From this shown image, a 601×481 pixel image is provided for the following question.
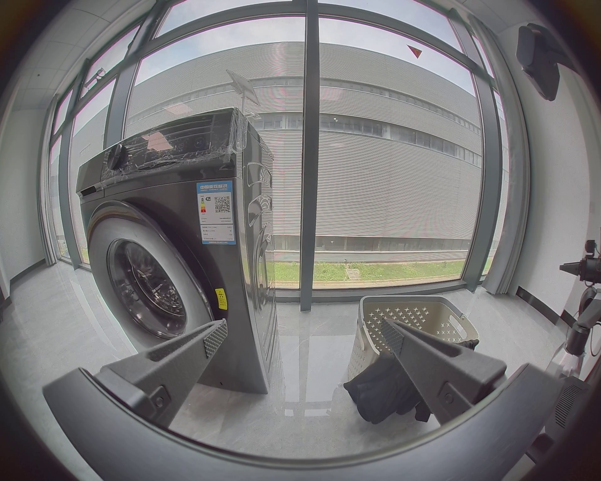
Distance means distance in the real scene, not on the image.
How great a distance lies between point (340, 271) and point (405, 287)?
1.865 feet

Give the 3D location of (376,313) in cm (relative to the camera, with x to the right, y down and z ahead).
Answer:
(28.5, 27.3, 54.1)

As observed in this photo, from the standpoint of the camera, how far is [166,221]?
0.26 metres

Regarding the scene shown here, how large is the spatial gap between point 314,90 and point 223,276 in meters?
0.87

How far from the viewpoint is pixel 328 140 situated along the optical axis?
0.81 metres

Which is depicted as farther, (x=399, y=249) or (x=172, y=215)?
(x=399, y=249)

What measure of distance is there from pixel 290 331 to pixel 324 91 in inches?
52.89

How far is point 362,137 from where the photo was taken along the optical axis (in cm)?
79.7

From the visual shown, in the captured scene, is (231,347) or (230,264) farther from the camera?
(231,347)

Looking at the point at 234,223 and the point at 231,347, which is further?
the point at 231,347

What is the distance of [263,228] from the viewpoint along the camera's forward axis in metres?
0.46

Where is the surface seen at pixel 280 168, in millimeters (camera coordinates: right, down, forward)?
(-106, -397, 844)

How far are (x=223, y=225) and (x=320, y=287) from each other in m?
0.94

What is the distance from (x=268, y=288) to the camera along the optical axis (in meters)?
0.55

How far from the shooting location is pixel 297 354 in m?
0.66

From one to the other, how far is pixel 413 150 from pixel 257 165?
1007 millimetres

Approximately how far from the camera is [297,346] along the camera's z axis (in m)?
0.70

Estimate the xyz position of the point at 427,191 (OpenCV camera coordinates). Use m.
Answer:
(0.856, -0.326, 0.893)

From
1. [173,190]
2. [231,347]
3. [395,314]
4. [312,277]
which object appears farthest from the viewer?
[312,277]

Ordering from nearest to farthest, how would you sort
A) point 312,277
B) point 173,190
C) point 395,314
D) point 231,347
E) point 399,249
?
1. point 173,190
2. point 231,347
3. point 395,314
4. point 312,277
5. point 399,249

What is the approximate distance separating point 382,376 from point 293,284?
0.80 meters

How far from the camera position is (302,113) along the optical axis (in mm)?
761

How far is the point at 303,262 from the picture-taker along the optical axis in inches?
33.66
